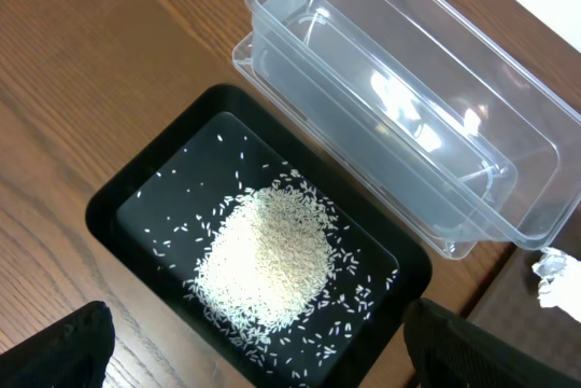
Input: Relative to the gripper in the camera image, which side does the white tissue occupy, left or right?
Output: right
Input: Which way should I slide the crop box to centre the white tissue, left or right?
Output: right
